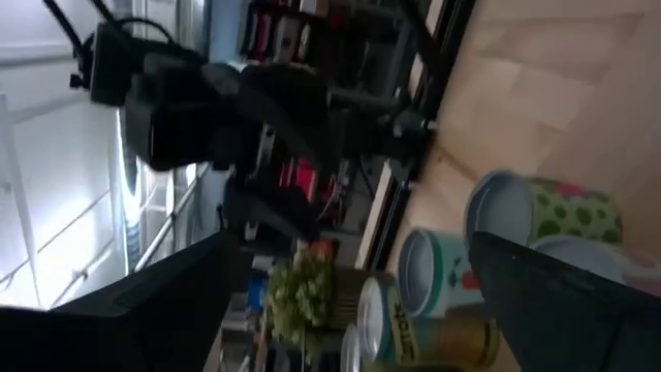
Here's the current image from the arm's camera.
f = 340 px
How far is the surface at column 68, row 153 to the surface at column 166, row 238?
156 centimetres
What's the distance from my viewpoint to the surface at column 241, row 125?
24 centimetres
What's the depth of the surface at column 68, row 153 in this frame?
313 centimetres
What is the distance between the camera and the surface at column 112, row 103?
24 centimetres
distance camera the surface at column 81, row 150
329 centimetres
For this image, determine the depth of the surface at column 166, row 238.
430 centimetres
